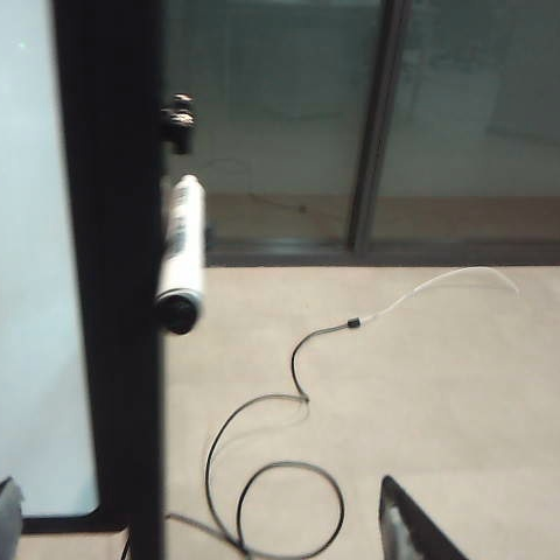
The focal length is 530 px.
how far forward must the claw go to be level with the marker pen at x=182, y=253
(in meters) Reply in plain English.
Depth-wise, along the approach, the marker pen at x=182, y=253 lies in front of the fingers by 0.120 m.
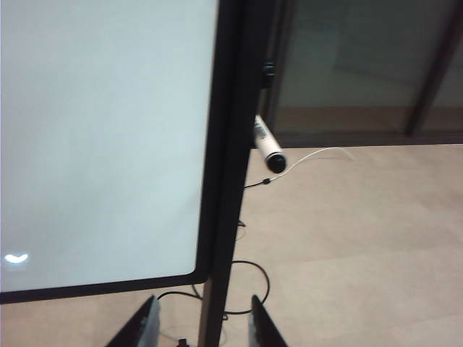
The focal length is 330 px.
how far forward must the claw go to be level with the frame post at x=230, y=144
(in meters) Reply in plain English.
Depth-wise, along the approach, the frame post at x=230, y=144 lies in front of the fingers by 0.183 m.
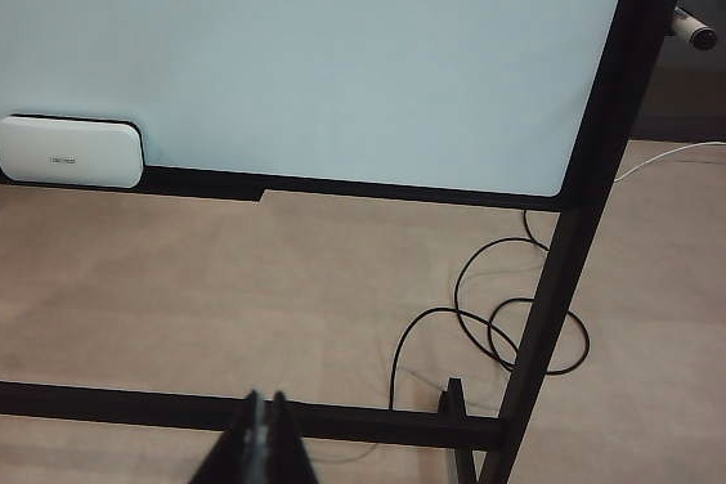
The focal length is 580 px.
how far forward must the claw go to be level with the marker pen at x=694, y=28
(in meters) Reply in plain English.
Depth-wise, along the approach, the marker pen at x=694, y=28 lies in front of the fingers by 0.351 m.
